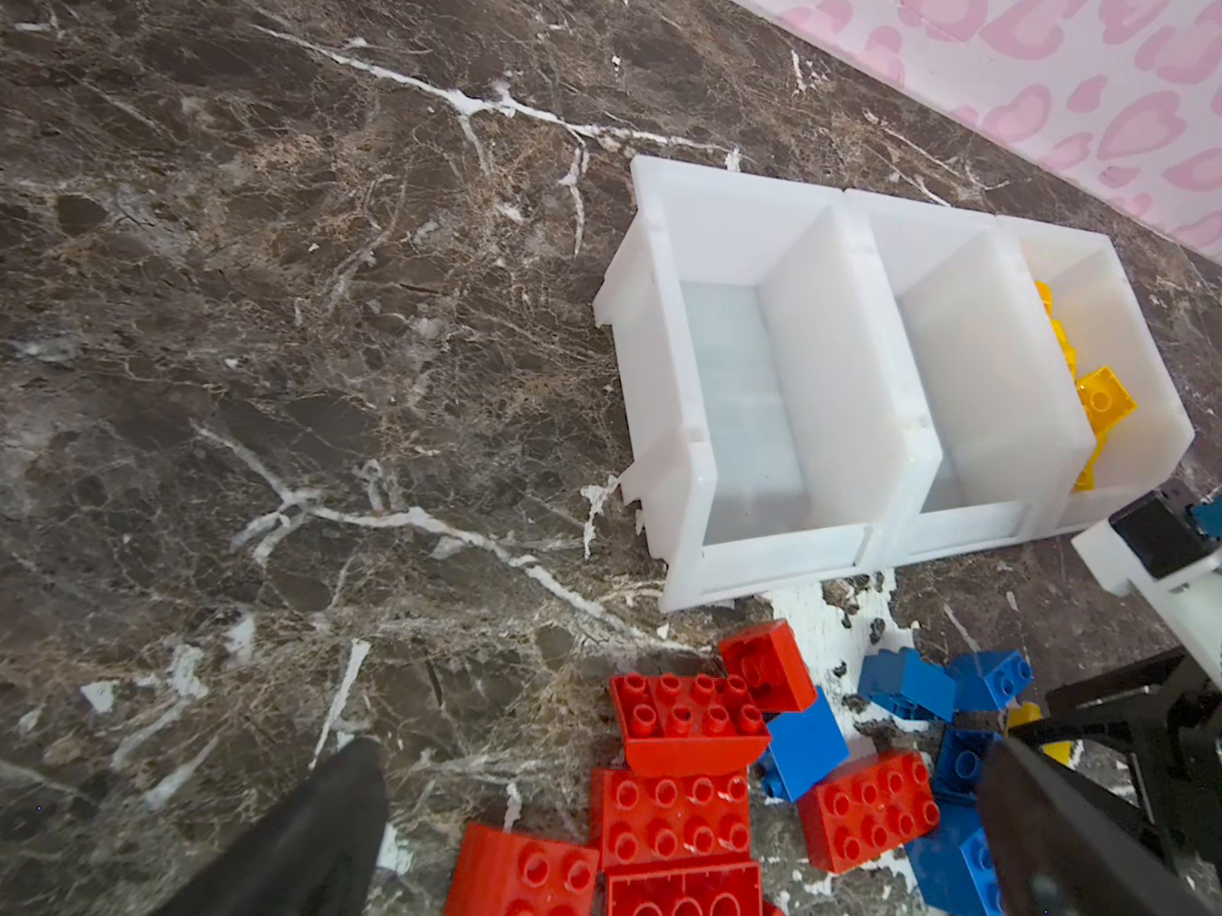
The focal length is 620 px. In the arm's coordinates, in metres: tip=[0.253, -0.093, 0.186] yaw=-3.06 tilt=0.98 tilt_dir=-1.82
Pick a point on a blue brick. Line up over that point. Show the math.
Blue brick: pixel (904, 684)
Going straight down, the gripper lands at: (482, 745)
Error right in the picture ≈ 0.186 m
Error up in the picture ≈ 0.023 m
Picture right, in the arm's axes = (cos(yaw), sin(yaw)) = (cos(-3.06), sin(-3.06)) = (-0.997, -0.082)
Picture up, in the arm's axes = (-sin(yaw), cos(yaw)) = (0.082, -0.997)
Move = error right × picture right + error up × picture up = 0.186 × (-0.997, -0.082) + 0.023 × (0.082, -0.997) = (-0.184, -0.038) m
New position = tip + move = (0.253, -0.093) + (-0.184, -0.038) = (0.069, -0.131) m
Length of the move = √((-0.184)² + (-0.038)²) = 0.188 m
Lined up already (within 0.02 m)? 0.188 ≥ 0.02, so no
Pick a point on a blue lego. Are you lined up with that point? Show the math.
Blue lego: pixel (990, 677)
Going straight down, the gripper lands at: (482, 745)
Error right in the picture ≈ 0.237 m
Error up in the picture ≈ 0.027 m
Picture right, in the arm's axes = (cos(yaw), sin(yaw)) = (cos(-3.06), sin(-3.06)) = (-0.997, -0.082)
Picture up, in the arm's axes = (-sin(yaw), cos(yaw)) = (0.082, -0.997)
Move = error right × picture right + error up × picture up = 0.237 × (-0.997, -0.082) + 0.027 × (0.082, -0.997) = (-0.234, -0.046) m
New position = tip + move = (0.253, -0.093) + (-0.234, -0.046) = (0.019, -0.139) m
Length of the move = √((-0.234)² + (-0.046)²) = 0.238 m
Lined up (within 0.02 m)? 0.238 ≥ 0.02, so no
